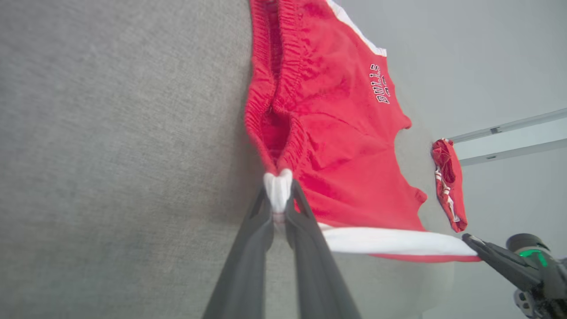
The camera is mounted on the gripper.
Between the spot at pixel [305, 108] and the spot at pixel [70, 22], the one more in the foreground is the spot at pixel [70, 22].
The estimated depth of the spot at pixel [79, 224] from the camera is 9.1 cm.
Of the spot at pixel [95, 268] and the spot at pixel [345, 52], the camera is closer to the spot at pixel [95, 268].
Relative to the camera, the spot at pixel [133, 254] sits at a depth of 10.5 cm.
